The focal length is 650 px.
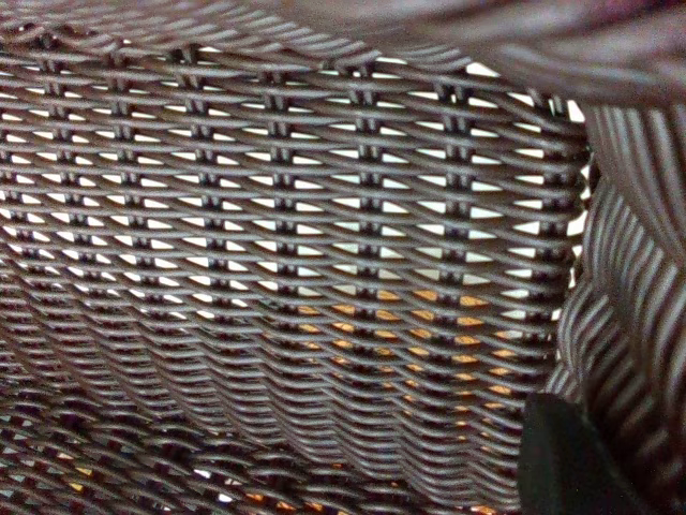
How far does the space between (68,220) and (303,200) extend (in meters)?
0.09

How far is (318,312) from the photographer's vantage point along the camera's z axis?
0.672ft

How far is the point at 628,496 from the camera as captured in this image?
89 millimetres

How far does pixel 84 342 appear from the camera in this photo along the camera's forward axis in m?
0.25

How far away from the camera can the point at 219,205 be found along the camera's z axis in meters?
0.20

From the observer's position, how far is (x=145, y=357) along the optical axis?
0.778ft

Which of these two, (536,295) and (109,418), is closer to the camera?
(536,295)

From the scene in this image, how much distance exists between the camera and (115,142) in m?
0.21

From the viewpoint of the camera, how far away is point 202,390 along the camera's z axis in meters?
0.23

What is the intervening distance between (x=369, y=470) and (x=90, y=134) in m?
0.14

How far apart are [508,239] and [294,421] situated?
0.10 metres

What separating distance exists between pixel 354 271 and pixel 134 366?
98mm

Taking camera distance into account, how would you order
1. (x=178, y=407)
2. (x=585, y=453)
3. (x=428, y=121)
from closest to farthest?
(x=585, y=453) < (x=428, y=121) < (x=178, y=407)

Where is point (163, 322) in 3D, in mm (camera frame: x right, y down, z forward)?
(-60, 21, 227)

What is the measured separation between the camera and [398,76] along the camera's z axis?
0.571ft

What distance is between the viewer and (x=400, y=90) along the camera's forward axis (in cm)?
17.5

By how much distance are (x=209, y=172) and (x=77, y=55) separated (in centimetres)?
5.3

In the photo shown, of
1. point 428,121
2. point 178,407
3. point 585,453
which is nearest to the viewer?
point 585,453

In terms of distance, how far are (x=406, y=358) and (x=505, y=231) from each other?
1.97 inches

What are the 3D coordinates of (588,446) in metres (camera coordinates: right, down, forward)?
(0.039, 0.029, 0.102)

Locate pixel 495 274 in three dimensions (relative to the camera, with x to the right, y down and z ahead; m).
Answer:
(0.044, 0.003, 0.182)

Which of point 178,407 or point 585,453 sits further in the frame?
point 178,407
